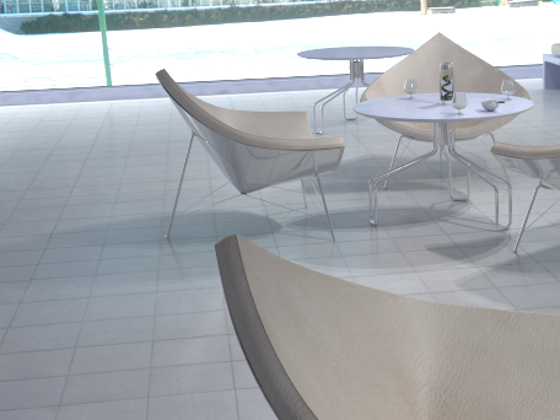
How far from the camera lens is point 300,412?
167 centimetres

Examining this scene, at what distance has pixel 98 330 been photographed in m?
3.79

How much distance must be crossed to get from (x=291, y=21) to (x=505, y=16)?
7.53ft

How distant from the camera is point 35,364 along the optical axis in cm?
352

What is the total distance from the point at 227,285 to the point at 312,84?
26.4ft

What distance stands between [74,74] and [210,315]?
7.78 meters

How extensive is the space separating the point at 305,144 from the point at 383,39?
281 inches

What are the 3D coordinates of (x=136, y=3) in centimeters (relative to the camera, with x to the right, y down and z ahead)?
(-144, -210, 1114)

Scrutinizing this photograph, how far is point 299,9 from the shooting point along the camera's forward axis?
37.0 feet

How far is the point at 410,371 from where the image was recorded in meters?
2.23

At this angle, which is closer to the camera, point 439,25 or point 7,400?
point 7,400

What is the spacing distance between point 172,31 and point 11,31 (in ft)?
5.20

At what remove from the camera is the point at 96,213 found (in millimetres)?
5504

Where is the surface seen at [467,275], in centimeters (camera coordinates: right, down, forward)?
(72, 25, 416)

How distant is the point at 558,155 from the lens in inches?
158

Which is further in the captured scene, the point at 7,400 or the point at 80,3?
the point at 80,3

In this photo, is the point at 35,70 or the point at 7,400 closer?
the point at 7,400

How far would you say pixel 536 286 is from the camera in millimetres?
3984

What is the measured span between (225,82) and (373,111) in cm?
506

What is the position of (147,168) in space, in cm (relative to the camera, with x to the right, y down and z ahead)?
(-78, -25, 656)

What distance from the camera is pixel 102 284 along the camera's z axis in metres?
4.32

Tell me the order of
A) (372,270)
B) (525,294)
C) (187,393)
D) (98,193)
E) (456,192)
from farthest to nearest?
(98,193)
(456,192)
(372,270)
(525,294)
(187,393)

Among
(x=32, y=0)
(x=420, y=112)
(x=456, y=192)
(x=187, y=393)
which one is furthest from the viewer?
(x=32, y=0)
